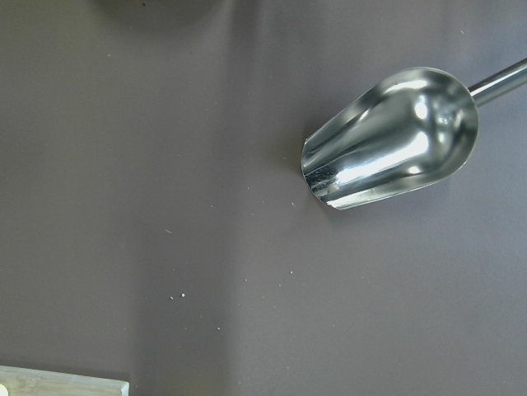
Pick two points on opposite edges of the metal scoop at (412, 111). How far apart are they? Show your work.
Actual size ~ 9.5 cm
Edges: (394, 75), (444, 176)
Apparent size = sqrt((444 - 394)**2 + (176 - 75)**2) = 113 px
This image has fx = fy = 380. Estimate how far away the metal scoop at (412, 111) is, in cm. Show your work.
Depth = focal length * actual size / apparent size = 380 * 9.5 / 113 = 31.9 cm
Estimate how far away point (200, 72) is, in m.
0.355
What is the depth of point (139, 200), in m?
0.353
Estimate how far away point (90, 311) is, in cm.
35.1
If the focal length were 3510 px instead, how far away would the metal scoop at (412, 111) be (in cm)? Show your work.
Depth = focal length * actual size / apparent size = 3510 * 9.5 / 113 = 295.1 cm
